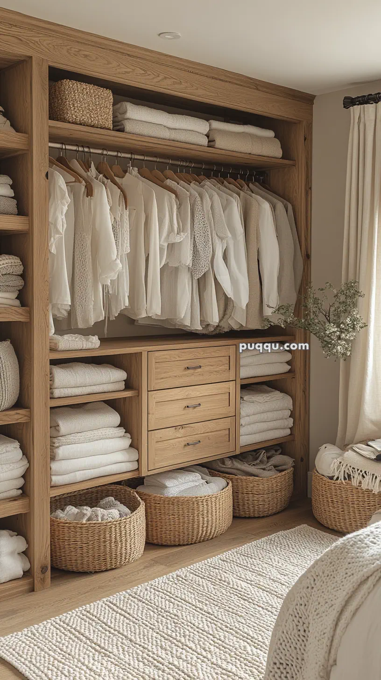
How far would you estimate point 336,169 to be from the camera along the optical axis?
4.06 m

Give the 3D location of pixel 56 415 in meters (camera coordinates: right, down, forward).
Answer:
(-0.66, 0.37, 3.19)

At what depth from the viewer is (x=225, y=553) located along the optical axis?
3.33 metres

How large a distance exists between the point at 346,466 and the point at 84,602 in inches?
61.7

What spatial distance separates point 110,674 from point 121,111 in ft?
8.32

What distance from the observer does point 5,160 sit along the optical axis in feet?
10.1

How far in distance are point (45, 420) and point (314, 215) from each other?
7.34 ft

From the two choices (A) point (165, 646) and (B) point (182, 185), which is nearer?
(A) point (165, 646)

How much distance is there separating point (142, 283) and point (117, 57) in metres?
1.11

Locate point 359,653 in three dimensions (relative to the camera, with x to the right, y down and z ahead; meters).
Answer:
(0.40, 0.74, 1.53)

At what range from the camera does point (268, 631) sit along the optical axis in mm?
2566

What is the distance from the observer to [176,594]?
2.88m

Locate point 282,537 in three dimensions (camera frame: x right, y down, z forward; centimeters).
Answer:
(50, 107, 354)

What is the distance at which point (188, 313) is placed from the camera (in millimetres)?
3643

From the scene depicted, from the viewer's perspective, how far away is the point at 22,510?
2938 mm

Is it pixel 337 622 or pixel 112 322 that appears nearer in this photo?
pixel 337 622

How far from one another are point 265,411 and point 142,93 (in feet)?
6.58

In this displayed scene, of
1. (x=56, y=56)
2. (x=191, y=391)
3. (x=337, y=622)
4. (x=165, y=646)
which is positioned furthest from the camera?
(x=191, y=391)

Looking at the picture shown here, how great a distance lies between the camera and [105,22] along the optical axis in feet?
9.44

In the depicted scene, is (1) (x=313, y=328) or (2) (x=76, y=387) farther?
(1) (x=313, y=328)

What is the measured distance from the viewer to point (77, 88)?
10.1ft

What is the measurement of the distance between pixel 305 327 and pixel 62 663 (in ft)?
7.27

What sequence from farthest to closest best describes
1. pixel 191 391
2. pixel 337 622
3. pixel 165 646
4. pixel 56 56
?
pixel 191 391
pixel 56 56
pixel 165 646
pixel 337 622
